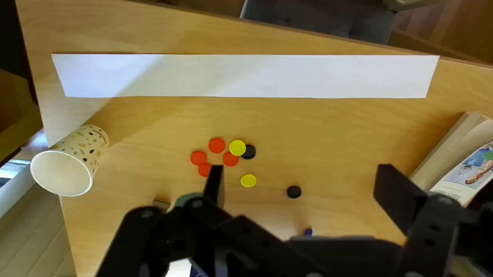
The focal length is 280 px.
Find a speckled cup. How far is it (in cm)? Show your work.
Location: (64, 166)
Endpoints: (60, 140), (90, 187)
Apparent size = sqrt((90 - 60)^2 + (187 - 140)^2) = 56 px
Real size ≈ 8.6 cm
Distance = focal length * real size / apparent size = 280 * 8.6 / 56 = 43.0 cm
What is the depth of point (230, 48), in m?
0.450
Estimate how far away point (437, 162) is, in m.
0.536
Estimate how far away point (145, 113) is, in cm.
50.6
